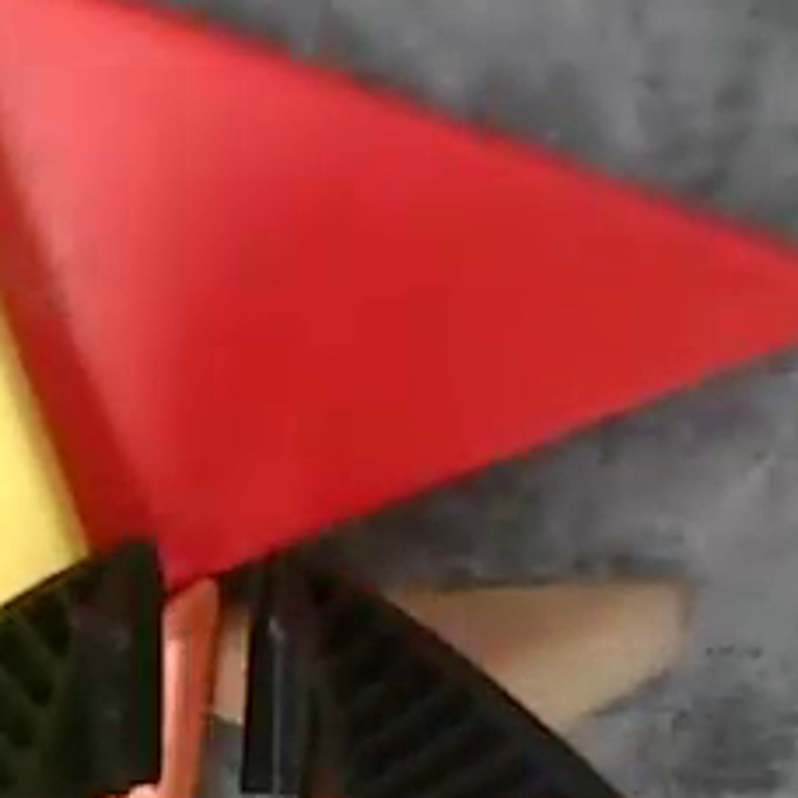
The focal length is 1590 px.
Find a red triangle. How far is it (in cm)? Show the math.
Position in the image: (299, 295)
Edges: (177, 582), (366, 89)
Span in the image = √((366 - 177)² + (582 - 89)²) = 528 px
Actual span ≈ 4.3 cm
Depth = focal length · actual span / span in the image = 1590 · 4.3 / 528 = 12.9 cm
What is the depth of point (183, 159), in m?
0.12
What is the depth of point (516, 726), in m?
0.10
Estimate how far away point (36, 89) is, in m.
0.12
